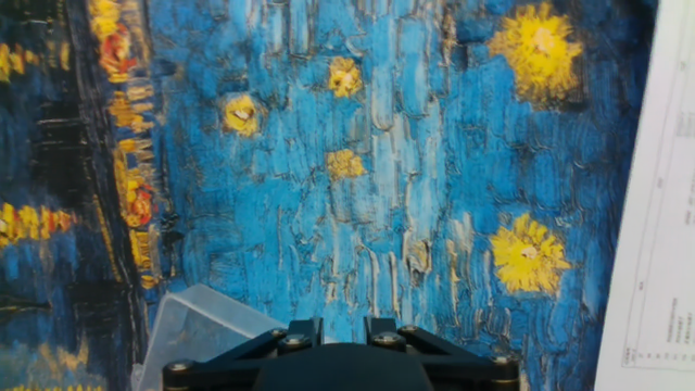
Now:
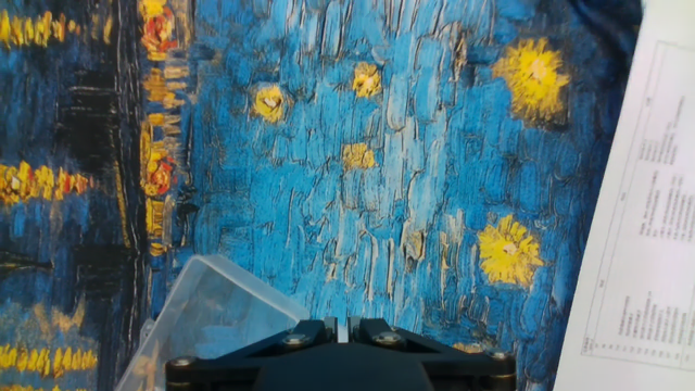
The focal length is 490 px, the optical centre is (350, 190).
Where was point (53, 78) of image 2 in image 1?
[21, 114]
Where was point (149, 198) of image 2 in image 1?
[132, 229]
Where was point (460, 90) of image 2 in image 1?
[454, 75]
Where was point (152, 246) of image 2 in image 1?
[143, 278]
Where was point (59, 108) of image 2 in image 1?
[31, 144]
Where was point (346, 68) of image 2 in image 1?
[321, 66]
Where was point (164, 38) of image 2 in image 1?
[123, 57]
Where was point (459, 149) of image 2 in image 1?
[459, 143]
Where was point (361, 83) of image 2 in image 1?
[338, 80]
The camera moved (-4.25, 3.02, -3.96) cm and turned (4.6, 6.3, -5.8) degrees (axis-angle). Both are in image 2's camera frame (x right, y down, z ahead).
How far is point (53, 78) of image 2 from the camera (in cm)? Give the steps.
In image 1: (21, 114)
Lens distortion: small
With the camera's turn undone = (21, 114) rotated by (-4.6, -6.3, 5.8) degrees = (-50, 111)
Disparity in x = -50 - 53 = -103 px
Pixels from centre = -50 - 350 = -400 px
Depth = (focal length × move right - pixels from centre × move ahead) / disparity = (490 × (-4.25) - (-400) × (-3.96)) / (-103) = (-2082.5 - 1584) / (-103) = -3666.5 / (-103) = 35.6 cm
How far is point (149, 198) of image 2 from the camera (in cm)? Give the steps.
In image 1: (132, 229)
Lens distortion: small
With the camera's turn undone = (132, 229) rotated by (-4.6, -6.3, 5.8) degrees = (57, 246)
Disparity in x = 57 - 149 = -92 px
Pixels from centre = 57 - 350 = -293 px
Depth = (focal length × move right - pixels from centre × move ahead) / disparity = (490 × (-4.25) - (-293) × (-3.96)) / (-92) = (-2082.5 - 1160.28) / (-92) = -3242.78 / (-92) = 35.2 cm
